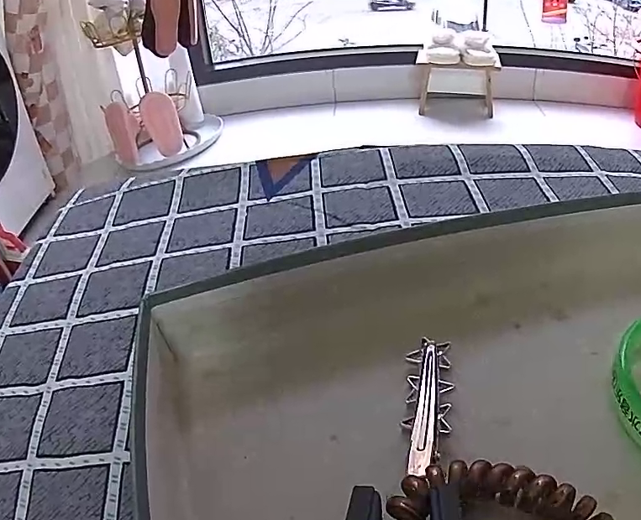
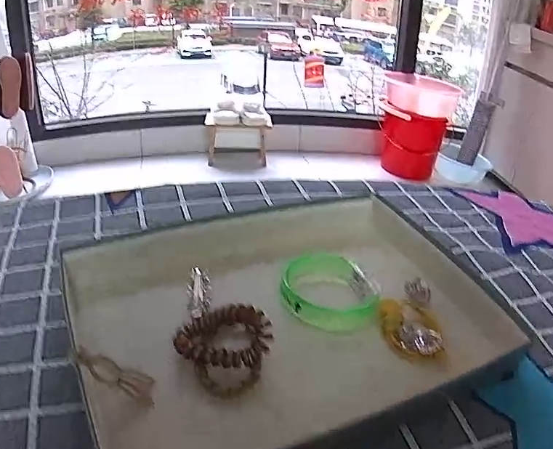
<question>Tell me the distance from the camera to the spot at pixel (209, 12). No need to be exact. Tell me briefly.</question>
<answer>186 cm or so.</answer>
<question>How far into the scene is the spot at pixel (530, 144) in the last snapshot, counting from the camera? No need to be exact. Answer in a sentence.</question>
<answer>I'd say 187 cm.</answer>
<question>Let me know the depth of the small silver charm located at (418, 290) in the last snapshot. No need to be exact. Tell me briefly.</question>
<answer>Approximately 34 cm.</answer>
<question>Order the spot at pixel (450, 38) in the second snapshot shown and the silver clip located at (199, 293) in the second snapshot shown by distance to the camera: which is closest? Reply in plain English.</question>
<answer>Should be the silver clip located at (199, 293) in the second snapshot shown.</answer>
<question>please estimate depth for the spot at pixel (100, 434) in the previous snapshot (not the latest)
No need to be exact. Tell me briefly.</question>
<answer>Looks like 18 cm.</answer>
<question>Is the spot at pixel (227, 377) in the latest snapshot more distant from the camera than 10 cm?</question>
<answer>yes</answer>
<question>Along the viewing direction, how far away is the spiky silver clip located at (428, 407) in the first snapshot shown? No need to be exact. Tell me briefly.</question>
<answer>16 cm, roughly.</answer>
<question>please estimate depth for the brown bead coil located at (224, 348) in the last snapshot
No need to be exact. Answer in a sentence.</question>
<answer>It's 27 cm away.</answer>
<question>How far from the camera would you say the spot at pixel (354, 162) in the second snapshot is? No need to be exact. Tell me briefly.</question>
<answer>About 214 cm from the camera.</answer>
